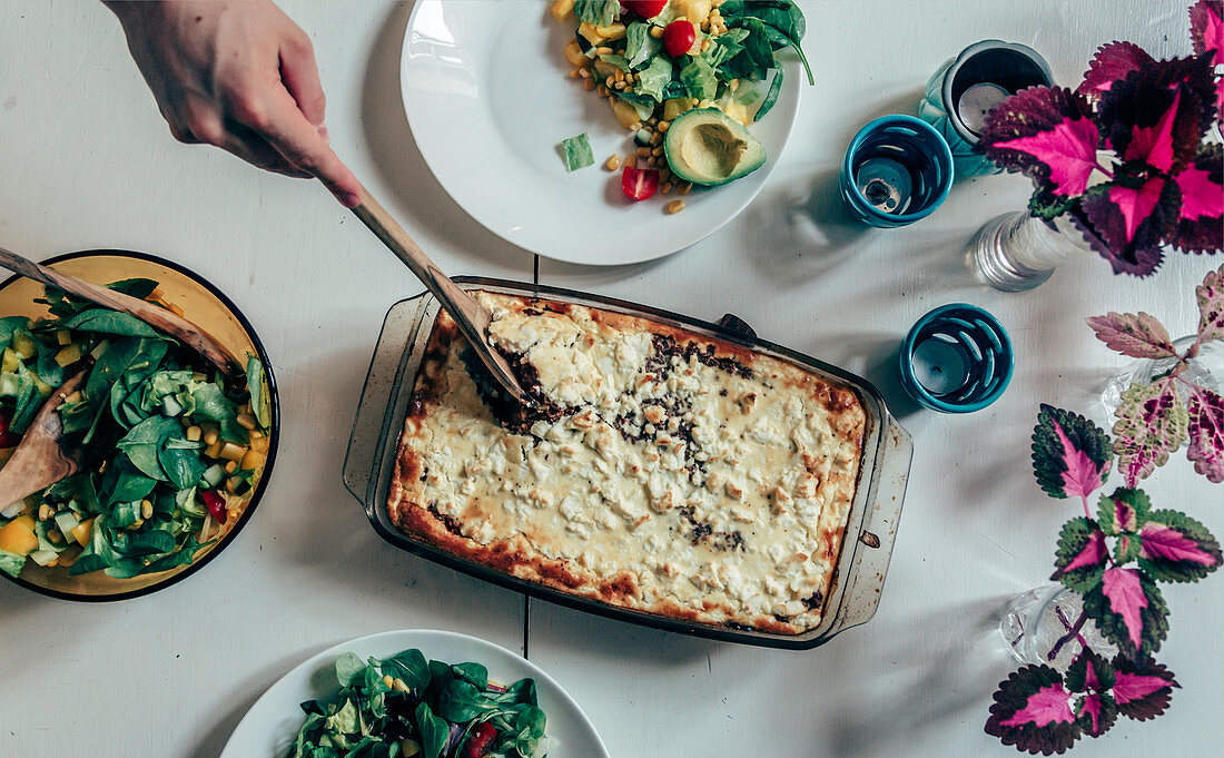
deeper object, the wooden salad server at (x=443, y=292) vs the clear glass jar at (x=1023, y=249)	The clear glass jar
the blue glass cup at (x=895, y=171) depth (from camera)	692 millimeters
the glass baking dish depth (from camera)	639 millimeters
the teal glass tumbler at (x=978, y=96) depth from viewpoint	670 millimeters
